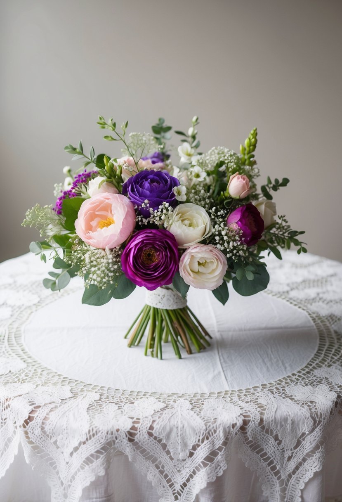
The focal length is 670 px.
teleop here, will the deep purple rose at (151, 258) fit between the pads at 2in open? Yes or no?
no
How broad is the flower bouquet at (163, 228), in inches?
Roughly 13.1in.
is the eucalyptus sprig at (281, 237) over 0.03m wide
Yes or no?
yes
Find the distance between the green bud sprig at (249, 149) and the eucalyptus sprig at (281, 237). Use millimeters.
approx 121mm
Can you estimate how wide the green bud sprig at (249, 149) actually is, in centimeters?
It measures about 2.0cm.
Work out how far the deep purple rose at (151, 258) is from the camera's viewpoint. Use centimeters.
Looks like 76.2cm.
